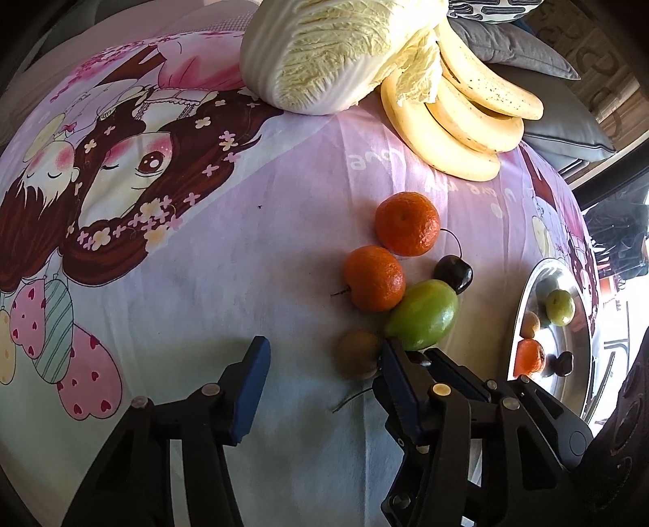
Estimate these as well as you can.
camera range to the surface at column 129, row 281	11.3 cm
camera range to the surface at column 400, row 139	18.7 cm
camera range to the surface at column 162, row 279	11.8 cm
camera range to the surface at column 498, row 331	16.3 cm
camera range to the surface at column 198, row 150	14.1 cm
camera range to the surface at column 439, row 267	15.3 cm
